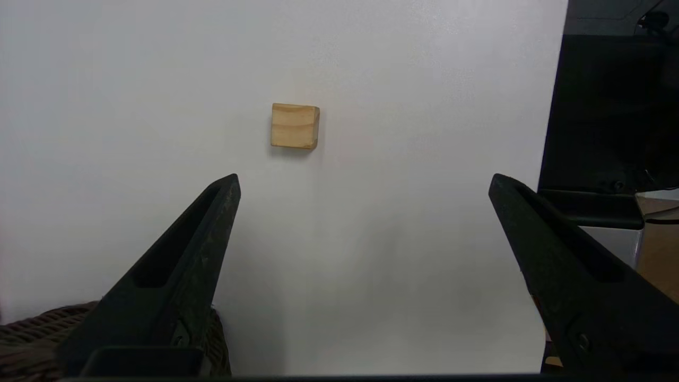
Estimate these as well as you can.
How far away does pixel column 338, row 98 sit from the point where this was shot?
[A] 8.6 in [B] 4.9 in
A
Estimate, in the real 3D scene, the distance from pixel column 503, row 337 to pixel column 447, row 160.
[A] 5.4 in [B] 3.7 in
A
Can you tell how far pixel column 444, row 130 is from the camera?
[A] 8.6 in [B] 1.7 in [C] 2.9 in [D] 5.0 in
A
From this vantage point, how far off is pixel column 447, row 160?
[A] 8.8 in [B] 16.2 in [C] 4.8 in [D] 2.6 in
A
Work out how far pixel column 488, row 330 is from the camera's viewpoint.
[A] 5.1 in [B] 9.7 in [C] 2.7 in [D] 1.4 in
B
